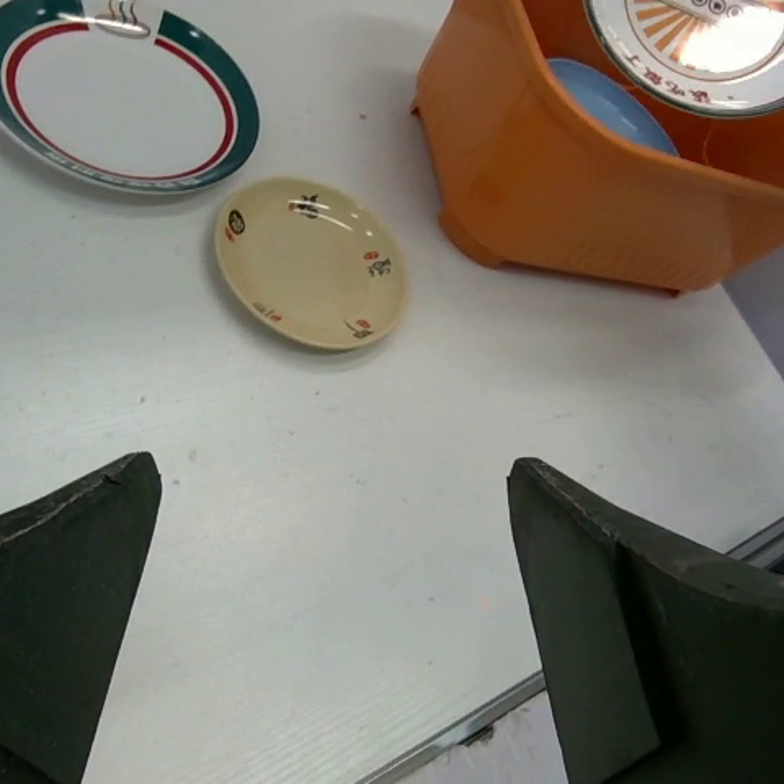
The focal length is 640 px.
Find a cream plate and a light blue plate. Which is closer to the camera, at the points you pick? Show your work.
Cream plate: at (309, 260), depth ≈ 48.5 cm
Light blue plate: at (603, 98), depth ≈ 67.5 cm
Compare the depths: 48.5 < 67.5
Answer: cream plate
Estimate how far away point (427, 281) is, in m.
0.53
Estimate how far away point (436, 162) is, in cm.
56.9
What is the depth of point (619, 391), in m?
0.57
